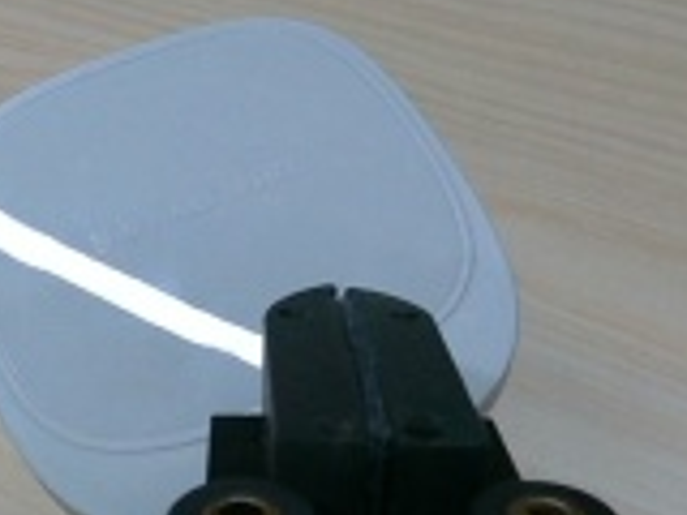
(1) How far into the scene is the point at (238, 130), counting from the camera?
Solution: I'd estimate 161 mm.
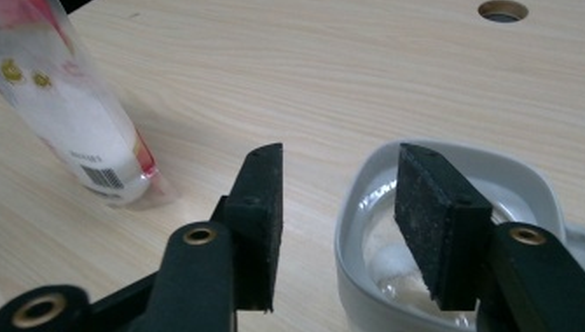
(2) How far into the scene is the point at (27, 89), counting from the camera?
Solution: I'd estimate 213 mm.
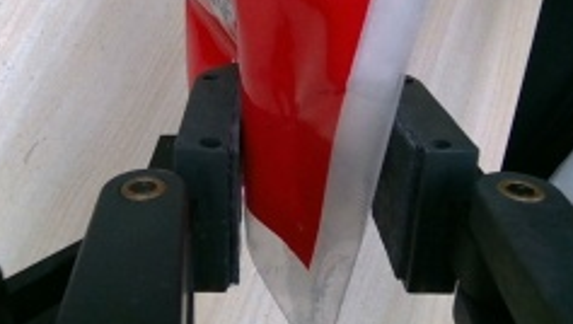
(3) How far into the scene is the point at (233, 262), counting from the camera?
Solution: I'd estimate 91 mm.
